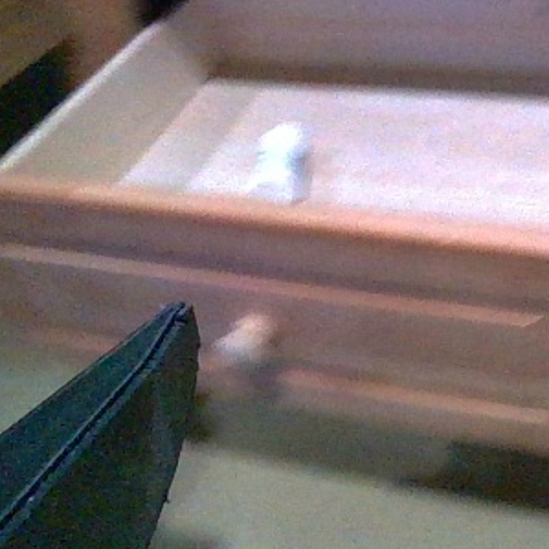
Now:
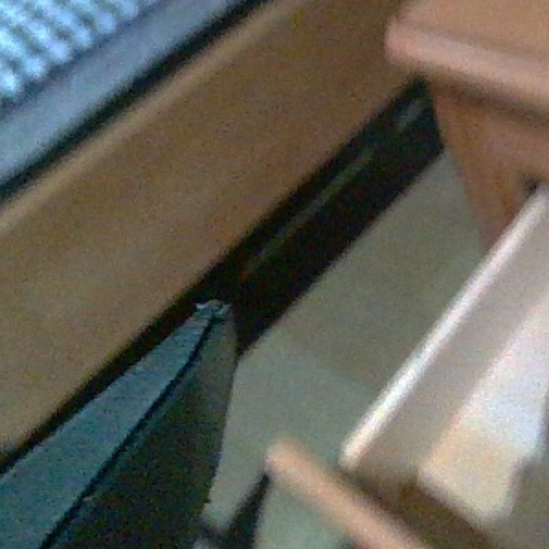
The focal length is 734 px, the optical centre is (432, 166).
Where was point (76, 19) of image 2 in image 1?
out of view
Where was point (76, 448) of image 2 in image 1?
on the gripper
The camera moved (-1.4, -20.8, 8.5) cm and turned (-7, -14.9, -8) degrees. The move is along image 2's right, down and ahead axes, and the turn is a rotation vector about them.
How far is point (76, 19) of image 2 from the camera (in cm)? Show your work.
In image 1: out of view, so can't triangulate
Depth ≈ 49.4 cm
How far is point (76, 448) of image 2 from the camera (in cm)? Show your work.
In image 1: it moves with the camera, so can't triangulate
Depth ≈ 7.2 cm
